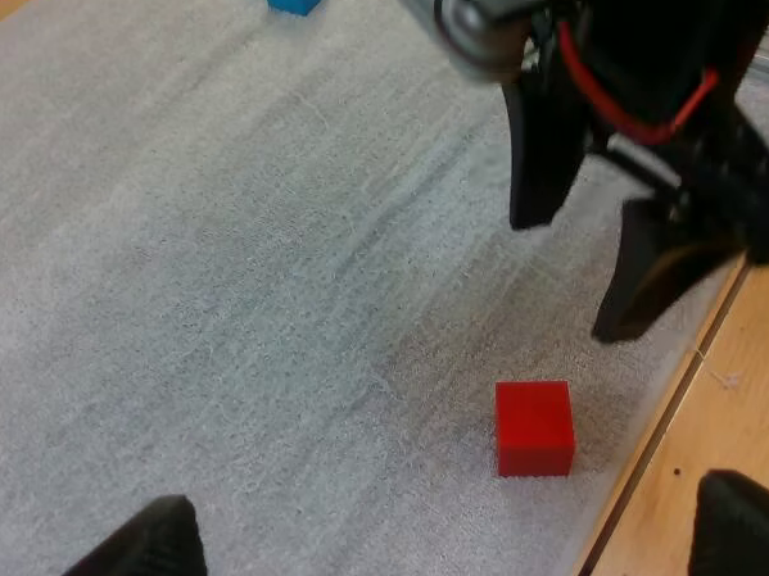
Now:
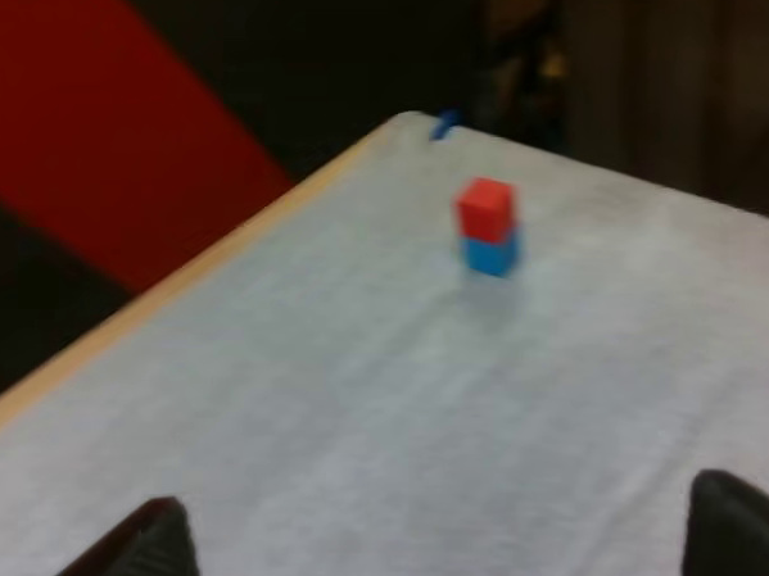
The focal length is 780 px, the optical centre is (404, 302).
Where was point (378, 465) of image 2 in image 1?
[174, 189]
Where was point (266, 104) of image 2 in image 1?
out of view
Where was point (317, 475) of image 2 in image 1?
[113, 202]
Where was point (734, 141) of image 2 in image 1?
out of view
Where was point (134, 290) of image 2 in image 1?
out of view
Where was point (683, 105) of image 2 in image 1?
out of view
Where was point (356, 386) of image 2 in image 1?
[152, 122]
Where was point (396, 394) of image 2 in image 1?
[193, 127]
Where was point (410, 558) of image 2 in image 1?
[205, 264]
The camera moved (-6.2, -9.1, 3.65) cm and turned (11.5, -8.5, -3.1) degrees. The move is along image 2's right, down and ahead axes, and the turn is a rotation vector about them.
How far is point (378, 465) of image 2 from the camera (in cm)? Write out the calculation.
Match in image 1: (174, 189)
Lens distortion: small
Without the rotation = (174, 189) rotated by (-11.5, 8.5, 3.1) degrees = (299, 339)
Disparity in y = 339 - 465 = -126 px
Pixels from centre = 339 - 302 = 37 px
Depth = (focal length * move down - pixels from centre * move ahead) / disparity = (780 * (-9.1) - 37 * 3.65) / (-126) = (-7098 - 135.05) / (-126) = -7233.05 / (-126) = 57.4 cm
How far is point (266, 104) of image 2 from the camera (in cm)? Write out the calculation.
Match in image 1: out of view, so can't triangulate
Depth ≈ 116.0 cm
